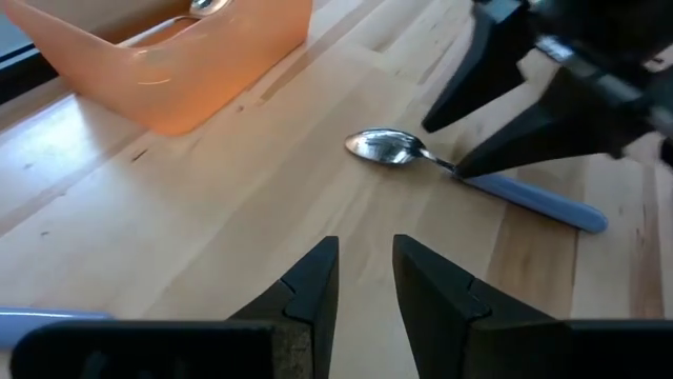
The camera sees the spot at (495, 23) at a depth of 193 mm.
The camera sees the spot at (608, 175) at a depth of 234 mm.
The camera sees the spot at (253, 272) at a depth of 172 mm.
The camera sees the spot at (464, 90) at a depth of 216 mm.
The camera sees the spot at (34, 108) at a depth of 227 mm.
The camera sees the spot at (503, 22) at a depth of 193 mm.
